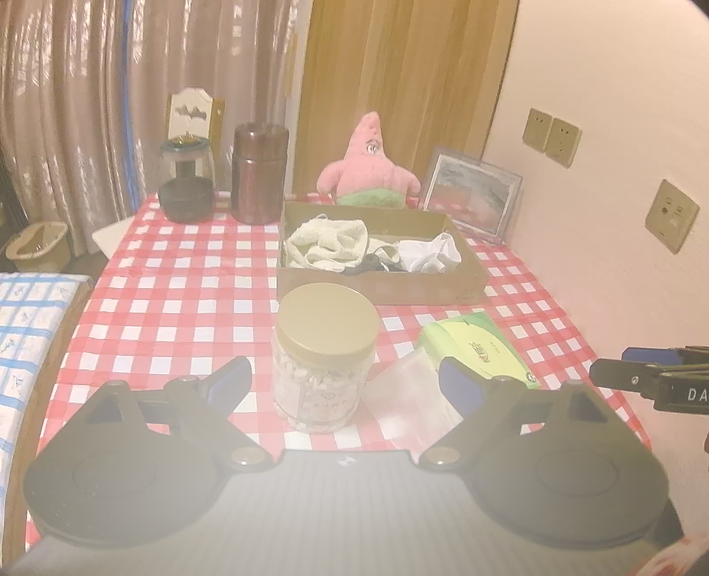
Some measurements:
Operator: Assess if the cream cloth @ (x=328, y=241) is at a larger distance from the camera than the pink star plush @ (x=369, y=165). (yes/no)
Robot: no
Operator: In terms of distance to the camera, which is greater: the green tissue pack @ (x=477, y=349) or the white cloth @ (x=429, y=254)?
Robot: white cloth
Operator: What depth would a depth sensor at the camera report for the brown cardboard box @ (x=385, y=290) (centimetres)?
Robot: 49.2
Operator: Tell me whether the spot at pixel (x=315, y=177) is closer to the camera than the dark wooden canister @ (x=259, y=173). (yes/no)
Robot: no
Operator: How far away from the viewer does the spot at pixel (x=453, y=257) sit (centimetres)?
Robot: 50.9
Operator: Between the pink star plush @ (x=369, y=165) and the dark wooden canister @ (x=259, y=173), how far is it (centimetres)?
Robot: 22.4
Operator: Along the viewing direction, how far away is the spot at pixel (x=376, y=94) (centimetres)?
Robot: 67.6
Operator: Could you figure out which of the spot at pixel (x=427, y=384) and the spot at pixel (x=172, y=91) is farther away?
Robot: spot at pixel (x=172, y=91)
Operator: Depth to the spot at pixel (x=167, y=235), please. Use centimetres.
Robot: 57.5
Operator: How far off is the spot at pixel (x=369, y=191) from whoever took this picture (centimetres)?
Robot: 65.5
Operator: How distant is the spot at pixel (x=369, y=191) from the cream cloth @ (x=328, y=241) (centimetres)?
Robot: 22.1
